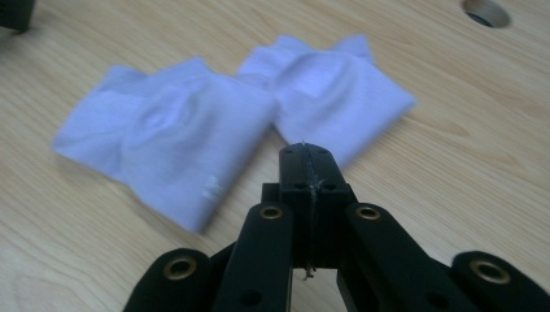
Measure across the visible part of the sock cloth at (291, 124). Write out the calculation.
Actual size ≈ 19.7 cm
Opposite edges: (81, 162), (412, 103)
Size in pixels = √((412 − 81)² + (162 − 103)²) = 336 px
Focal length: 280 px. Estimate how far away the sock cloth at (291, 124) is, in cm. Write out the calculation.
Depth = focal length × actual size / size in pixels = 280 × 19.7 / 336 = 16.4 cm
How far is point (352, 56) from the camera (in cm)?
19.0
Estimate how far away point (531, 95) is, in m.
0.224
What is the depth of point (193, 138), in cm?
15.2
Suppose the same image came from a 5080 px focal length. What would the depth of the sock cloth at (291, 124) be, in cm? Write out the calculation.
Depth = focal length × actual size / size in pixels = 5080 × 19.7 / 336 = 297.8 cm
